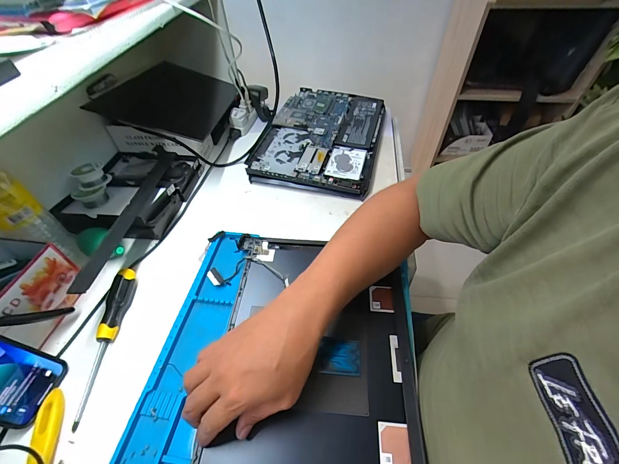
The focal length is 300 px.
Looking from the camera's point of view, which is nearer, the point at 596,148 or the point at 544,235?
the point at 596,148

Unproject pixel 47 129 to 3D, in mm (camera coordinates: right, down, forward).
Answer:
(-450, -176, 506)

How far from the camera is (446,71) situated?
43.45 inches

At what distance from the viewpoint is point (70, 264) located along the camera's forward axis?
1.420ft

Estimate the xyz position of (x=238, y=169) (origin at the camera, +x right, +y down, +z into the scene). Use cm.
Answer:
(-15.2, -13.4, 63.0)

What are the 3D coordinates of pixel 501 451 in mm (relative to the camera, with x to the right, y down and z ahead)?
(150, 172, 231)

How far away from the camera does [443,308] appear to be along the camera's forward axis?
1.186 m

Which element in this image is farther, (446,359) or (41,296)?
(41,296)

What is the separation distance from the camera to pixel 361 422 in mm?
326

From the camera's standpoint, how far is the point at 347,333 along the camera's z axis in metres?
0.392

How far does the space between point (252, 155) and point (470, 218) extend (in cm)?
46.3

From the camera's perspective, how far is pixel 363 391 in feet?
1.131

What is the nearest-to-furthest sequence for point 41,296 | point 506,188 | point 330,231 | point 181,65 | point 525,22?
point 506,188
point 41,296
point 330,231
point 181,65
point 525,22

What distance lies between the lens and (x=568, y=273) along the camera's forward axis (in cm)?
20.4

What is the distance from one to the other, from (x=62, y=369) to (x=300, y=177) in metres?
0.456

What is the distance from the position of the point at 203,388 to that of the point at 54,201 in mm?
497

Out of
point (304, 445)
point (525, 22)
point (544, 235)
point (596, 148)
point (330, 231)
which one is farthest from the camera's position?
point (525, 22)

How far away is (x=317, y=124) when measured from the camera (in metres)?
0.697

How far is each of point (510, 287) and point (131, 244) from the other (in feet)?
1.839

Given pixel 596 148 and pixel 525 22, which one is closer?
pixel 596 148

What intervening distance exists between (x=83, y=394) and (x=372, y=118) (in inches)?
28.38

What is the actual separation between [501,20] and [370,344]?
1.030 m

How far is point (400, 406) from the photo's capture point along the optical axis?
1.101 feet
